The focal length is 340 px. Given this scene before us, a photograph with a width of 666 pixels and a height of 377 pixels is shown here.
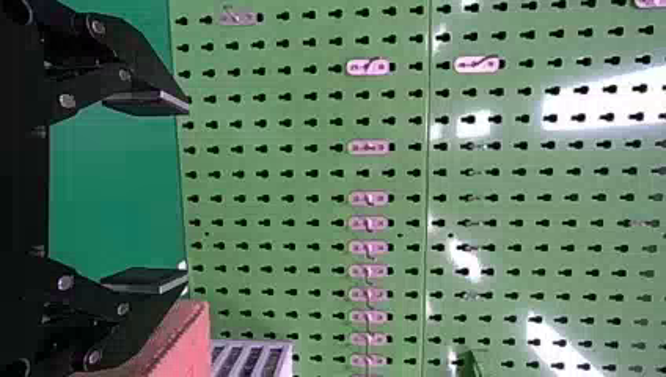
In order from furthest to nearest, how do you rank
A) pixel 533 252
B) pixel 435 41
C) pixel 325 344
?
pixel 325 344 > pixel 533 252 > pixel 435 41

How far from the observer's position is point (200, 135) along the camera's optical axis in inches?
27.08

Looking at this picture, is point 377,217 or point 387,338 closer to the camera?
point 377,217

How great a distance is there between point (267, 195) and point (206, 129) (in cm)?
18.2

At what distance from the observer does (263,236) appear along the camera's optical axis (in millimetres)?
706

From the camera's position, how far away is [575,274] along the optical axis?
66.9 cm

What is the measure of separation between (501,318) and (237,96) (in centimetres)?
70.6

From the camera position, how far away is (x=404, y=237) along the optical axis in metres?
0.685

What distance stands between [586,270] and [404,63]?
0.550m

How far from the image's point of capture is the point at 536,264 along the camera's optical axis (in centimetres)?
67.2

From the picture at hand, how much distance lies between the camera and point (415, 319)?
2.362 feet

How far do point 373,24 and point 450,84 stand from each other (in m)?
0.183

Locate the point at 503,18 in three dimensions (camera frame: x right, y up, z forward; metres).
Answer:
(0.313, 0.316, 0.614)

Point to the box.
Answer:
(176, 346)

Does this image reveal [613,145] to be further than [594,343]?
No

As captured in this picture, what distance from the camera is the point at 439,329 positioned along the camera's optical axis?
0.706m

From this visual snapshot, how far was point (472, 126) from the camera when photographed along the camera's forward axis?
2.112 ft

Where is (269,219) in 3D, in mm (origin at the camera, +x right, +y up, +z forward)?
(-129, -58, 700)
